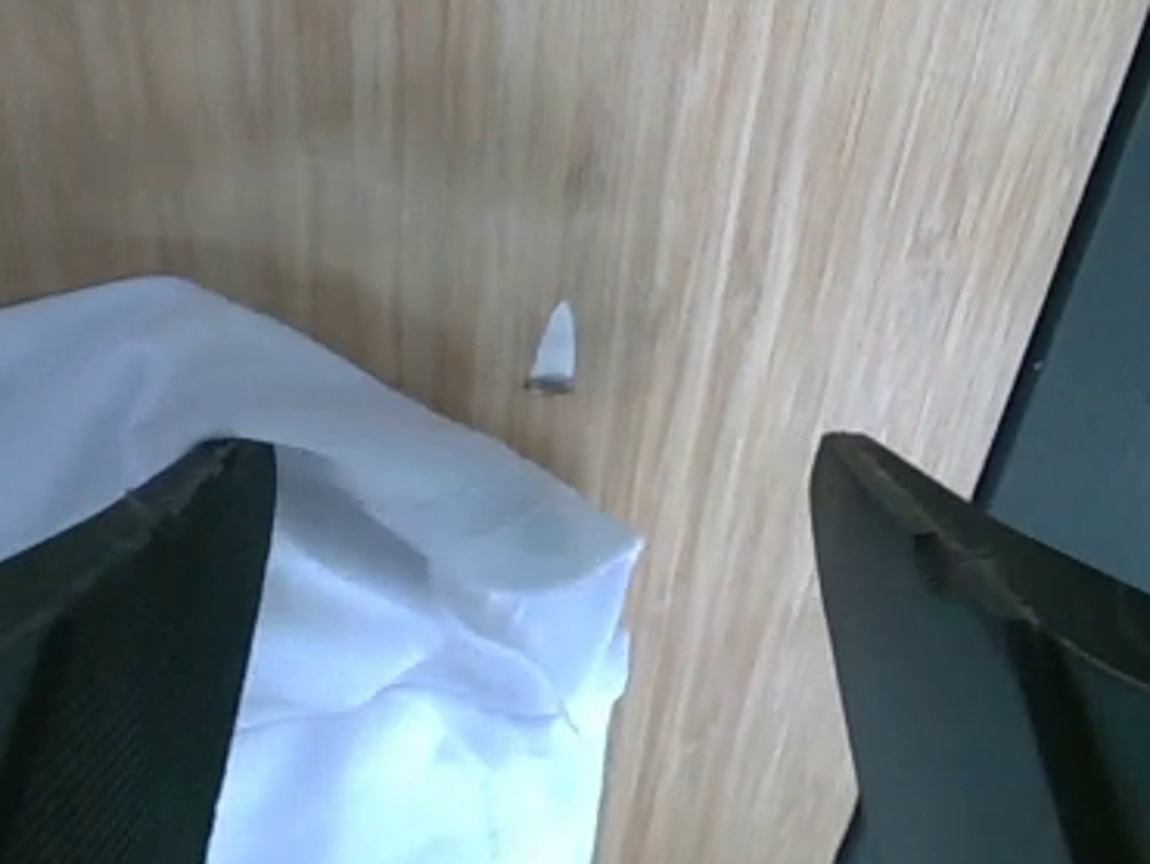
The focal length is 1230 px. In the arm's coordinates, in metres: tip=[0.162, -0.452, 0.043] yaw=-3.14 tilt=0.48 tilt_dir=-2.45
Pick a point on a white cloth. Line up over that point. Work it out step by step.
White cloth: at (411, 784)
Where the gripper would land: (485, 340)
Gap right in the image ≈ -0.019 m
Gap up in the image ≈ -0.075 m
Image right, in the arm's axes = (cos(yaw), sin(yaw)) = (cos(-3.14), sin(-3.14)) = (-1.000, -0.002)
Image up, in the arm's axes = (-sin(yaw), cos(yaw)) = (0.002, -1.000)
Move = gap right * image right + gap up * image up = -0.019 * (-1.000, -0.002) + (-0.075) * (0.002, -1.000) = (0.019, 0.075) m
Target = tip + move = (0.162, -0.452) + (0.019, 0.075) = (0.181, -0.377) m
Length of the move = sqrt(0.019^2 + 0.075^2) = 0.077 m
Lined up before the move (within 0.02 m)? 0.077 >= 0.02, so no
